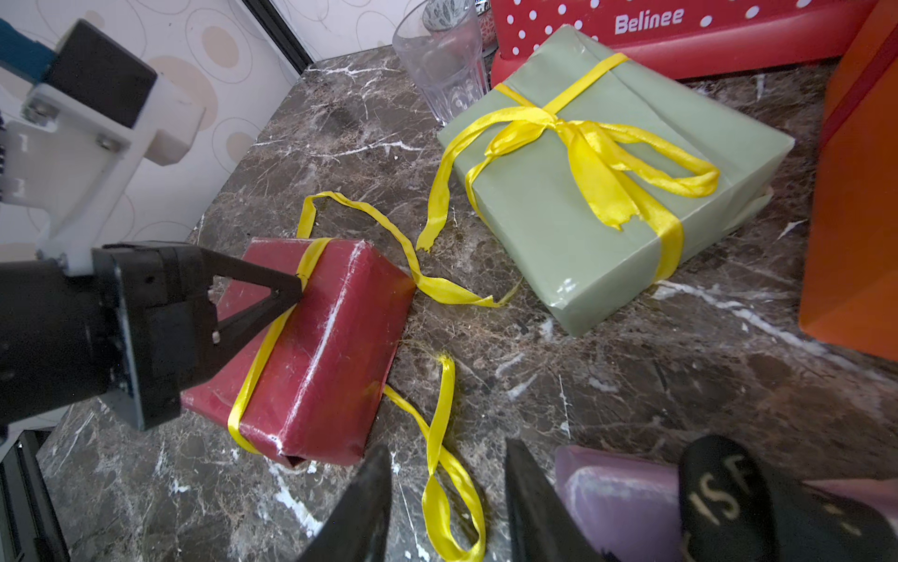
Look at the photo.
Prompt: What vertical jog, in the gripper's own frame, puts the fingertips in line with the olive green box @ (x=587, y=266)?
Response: Up by 0.8 inches.

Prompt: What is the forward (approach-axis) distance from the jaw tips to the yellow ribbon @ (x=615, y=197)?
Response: 3.9 inches.

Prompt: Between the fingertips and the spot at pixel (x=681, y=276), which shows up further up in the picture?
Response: The spot at pixel (x=681, y=276).

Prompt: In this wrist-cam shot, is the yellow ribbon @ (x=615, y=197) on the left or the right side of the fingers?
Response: Right.

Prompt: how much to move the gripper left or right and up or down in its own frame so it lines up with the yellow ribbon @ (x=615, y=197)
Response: Right by 3.4 inches and up by 2.0 inches.

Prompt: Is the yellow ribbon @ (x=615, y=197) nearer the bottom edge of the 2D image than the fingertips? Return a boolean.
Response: False.

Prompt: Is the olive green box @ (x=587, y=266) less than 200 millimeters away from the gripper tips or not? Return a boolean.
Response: True

